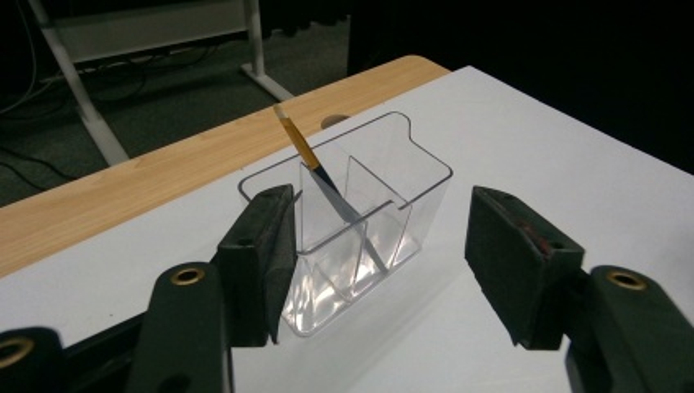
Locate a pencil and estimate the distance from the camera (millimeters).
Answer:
[321,174], 219 millimeters

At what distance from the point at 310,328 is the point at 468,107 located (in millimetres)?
352

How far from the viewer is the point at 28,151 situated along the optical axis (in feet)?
4.22

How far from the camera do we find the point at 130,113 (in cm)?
148.6

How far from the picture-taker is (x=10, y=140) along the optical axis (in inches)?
52.11

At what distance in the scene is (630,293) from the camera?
0.06m

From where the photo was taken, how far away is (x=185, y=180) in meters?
0.35

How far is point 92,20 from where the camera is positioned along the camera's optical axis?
1243 millimetres

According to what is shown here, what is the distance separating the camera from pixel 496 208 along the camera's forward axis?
8.8cm

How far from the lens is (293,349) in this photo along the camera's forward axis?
0.23 meters

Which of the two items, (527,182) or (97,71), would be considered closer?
(527,182)

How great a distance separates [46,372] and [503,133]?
0.45 meters

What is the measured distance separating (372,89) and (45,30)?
1.26 m

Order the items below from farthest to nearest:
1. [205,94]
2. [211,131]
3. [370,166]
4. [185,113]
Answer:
[205,94]
[185,113]
[211,131]
[370,166]

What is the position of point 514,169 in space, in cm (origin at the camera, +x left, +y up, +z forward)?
(-18.0, 3.0, 38.2)

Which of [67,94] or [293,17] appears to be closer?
[67,94]

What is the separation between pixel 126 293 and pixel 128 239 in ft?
0.16

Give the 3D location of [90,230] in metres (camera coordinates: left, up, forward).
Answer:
(0.222, -0.029, 0.305)
